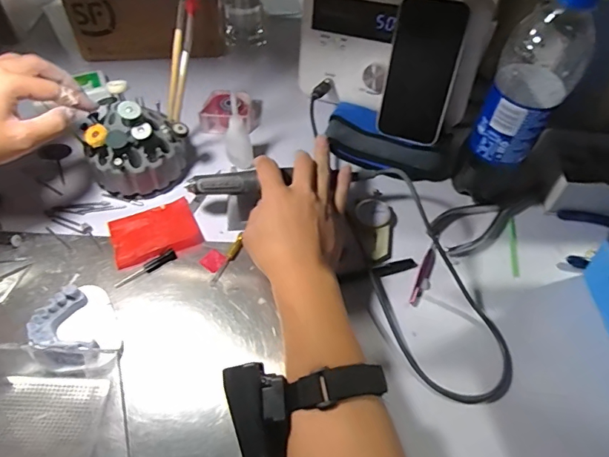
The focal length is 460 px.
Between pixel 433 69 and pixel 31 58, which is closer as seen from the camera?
pixel 31 58

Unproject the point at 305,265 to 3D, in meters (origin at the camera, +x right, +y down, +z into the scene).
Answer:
(0.001, 0.031, 0.380)

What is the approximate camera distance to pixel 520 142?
435 millimetres

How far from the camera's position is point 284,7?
719 mm

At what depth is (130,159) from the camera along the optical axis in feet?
1.552

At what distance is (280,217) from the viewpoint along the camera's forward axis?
0.392m

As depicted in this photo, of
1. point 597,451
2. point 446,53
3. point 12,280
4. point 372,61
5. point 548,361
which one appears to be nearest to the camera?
point 597,451

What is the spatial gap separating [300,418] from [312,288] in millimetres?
104

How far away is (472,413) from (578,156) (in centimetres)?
33.2

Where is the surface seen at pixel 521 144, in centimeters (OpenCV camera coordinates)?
(20.9, -8.1, 43.8)

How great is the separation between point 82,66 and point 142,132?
1.016 ft

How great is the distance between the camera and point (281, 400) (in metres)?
0.326

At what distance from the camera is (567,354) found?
0.409m

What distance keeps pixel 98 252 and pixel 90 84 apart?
263mm

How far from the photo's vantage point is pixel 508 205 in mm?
512

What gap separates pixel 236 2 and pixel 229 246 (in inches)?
15.71

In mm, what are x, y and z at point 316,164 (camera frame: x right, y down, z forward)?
(12, -64, 454)

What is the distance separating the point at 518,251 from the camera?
48.3cm

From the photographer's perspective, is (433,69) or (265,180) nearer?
(265,180)

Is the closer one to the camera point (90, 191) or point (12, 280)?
point (12, 280)

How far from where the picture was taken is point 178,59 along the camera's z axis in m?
0.444

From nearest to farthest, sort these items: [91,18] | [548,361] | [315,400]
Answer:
[315,400], [548,361], [91,18]

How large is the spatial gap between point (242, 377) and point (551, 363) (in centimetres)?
27.3
